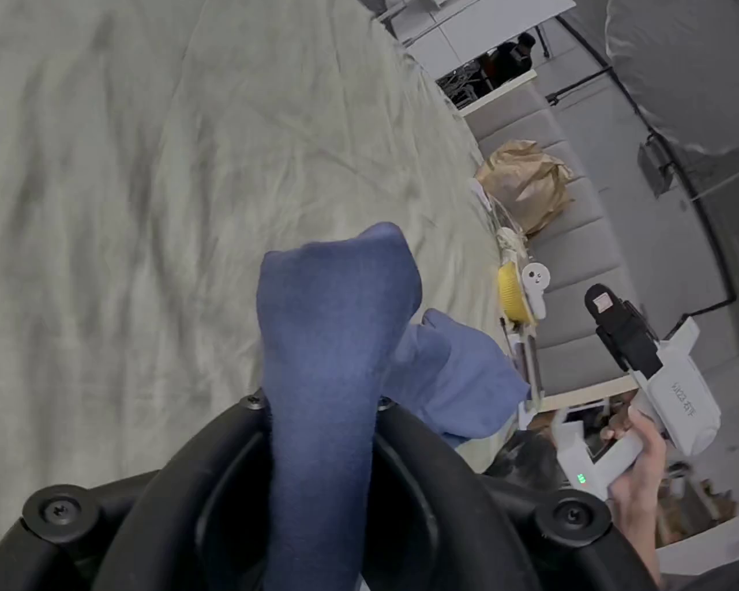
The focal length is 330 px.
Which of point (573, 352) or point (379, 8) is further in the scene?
point (379, 8)

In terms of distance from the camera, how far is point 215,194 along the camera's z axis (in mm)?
197

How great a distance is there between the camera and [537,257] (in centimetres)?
100.2

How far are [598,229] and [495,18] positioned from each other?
264.8 centimetres

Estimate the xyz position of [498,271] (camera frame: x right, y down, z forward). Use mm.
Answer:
(322, -52, 788)

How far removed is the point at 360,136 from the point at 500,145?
3.085ft

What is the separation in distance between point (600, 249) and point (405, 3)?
3.949 m

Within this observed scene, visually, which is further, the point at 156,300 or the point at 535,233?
the point at 535,233

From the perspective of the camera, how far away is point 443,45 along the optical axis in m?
2.508

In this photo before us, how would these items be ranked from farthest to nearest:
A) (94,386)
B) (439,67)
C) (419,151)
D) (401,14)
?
1. (401,14)
2. (439,67)
3. (419,151)
4. (94,386)

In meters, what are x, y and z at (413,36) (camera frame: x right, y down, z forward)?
(0.595, -2.774, 2.826)

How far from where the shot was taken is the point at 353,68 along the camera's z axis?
46.7 centimetres

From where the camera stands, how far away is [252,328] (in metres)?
0.205

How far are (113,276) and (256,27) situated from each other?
0.329m

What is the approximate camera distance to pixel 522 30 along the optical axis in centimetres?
194.1

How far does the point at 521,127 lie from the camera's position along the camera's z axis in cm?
106.4

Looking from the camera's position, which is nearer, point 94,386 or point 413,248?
point 94,386

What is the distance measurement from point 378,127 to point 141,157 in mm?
399

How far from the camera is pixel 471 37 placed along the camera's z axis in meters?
2.299

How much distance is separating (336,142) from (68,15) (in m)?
0.302

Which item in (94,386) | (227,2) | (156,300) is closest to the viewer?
(94,386)

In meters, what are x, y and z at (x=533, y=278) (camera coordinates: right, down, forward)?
(0.392, -0.027, 0.733)

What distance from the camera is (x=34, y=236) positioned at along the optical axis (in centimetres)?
9.9
